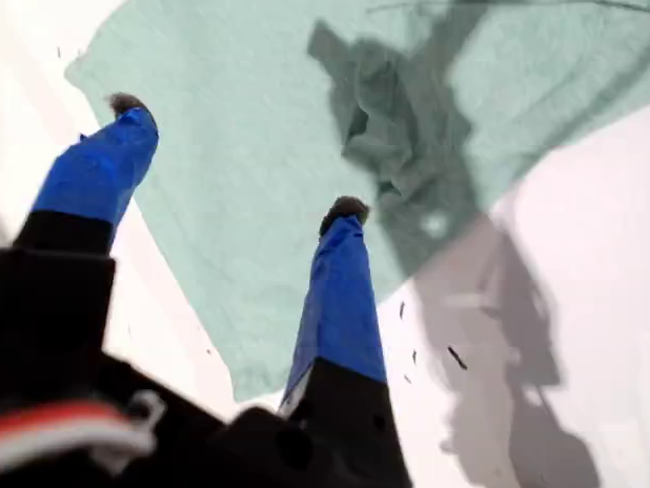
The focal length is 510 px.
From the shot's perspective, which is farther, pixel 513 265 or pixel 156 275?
pixel 156 275

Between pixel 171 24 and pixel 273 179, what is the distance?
10.5 cm

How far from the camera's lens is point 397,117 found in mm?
260

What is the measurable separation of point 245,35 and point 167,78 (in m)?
0.06

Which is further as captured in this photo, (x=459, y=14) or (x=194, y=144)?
(x=194, y=144)

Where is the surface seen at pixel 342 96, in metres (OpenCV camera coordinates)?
(0.009, -0.077, 0.271)

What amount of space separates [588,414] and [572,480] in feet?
0.15

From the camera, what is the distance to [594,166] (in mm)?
237

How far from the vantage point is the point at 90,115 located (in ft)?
1.16

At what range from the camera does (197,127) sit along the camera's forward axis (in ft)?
1.04

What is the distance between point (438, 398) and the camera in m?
0.32

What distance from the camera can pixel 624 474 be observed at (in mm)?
285

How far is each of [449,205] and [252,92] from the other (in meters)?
0.13

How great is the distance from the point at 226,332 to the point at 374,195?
160mm

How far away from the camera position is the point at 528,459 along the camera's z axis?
30.5 centimetres

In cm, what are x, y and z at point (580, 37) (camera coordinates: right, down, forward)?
(10.7, -8.7, 22.0)

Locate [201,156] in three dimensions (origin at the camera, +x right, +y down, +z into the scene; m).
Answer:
(-0.078, -0.055, 0.324)

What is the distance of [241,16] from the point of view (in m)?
0.28

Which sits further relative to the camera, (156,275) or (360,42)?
(156,275)

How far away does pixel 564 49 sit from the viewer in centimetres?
22.4

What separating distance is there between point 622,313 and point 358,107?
0.544ft
